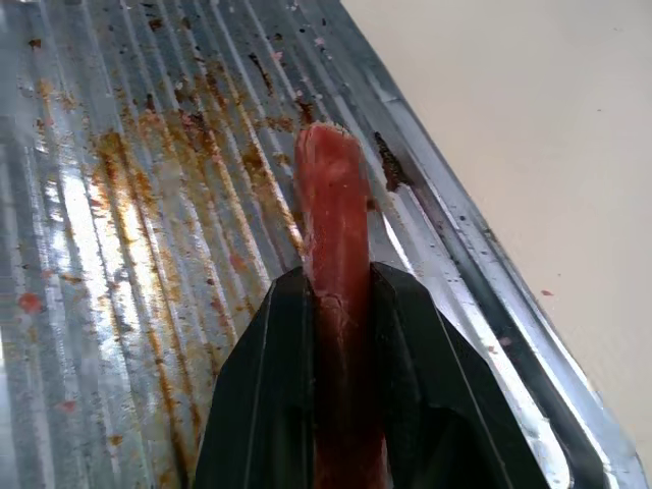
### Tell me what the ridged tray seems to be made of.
shiny silver metal

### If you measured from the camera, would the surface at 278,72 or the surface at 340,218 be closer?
The surface at 340,218.

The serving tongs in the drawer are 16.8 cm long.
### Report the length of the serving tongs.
16.8 cm

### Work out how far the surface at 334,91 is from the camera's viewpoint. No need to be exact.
About 0.14 metres.

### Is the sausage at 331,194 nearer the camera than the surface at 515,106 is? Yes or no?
Yes.

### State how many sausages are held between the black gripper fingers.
There is one sausage between the fingers.

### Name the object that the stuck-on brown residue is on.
the ridged metal tray

